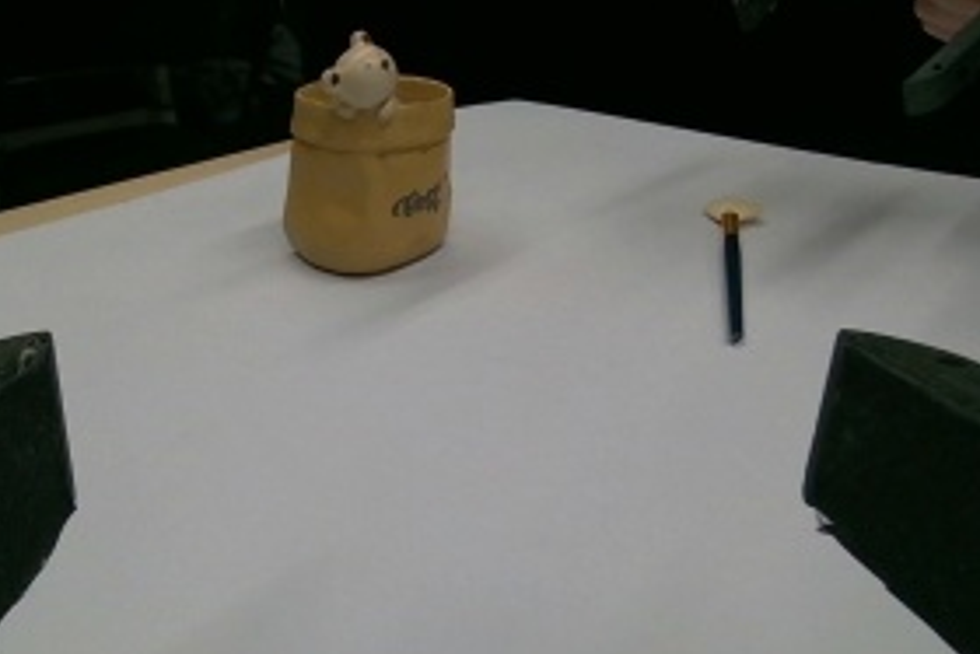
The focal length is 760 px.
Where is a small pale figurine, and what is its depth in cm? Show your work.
Location: (362, 78)
Endpoints: (327, 72), (397, 79)
Apparent span = √((397 - 327)² + (79 - 72)²) = 70 px
Actual span ≈ 2.9 cm
Distance from the camera = focal length · actual span / apparent span = 760 · 2.9 / 70 = 31.5 cm
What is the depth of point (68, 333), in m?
0.32
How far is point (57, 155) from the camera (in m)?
1.30
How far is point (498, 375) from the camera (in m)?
0.29
